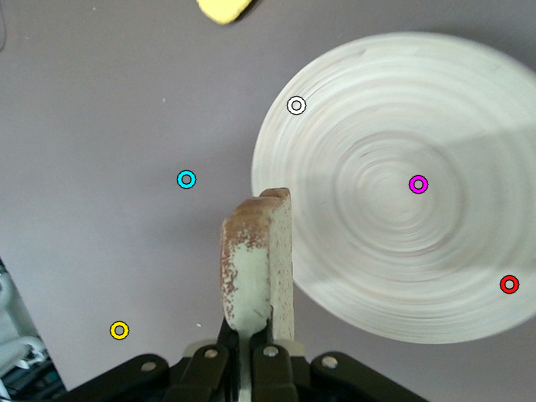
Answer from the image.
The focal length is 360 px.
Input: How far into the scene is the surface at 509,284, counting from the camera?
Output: 12.1 inches or so.
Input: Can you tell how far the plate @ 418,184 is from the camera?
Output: About 13.3 inches.
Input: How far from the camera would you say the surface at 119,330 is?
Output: Maybe 32.1 inches.
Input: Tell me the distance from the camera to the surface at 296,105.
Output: Roughly 14.0 inches.
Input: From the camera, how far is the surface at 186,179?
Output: Its depth is about 21.0 inches.
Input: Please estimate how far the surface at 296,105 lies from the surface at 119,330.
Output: Estimated: 27.8 inches.
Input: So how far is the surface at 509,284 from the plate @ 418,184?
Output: Approximately 4.6 inches.
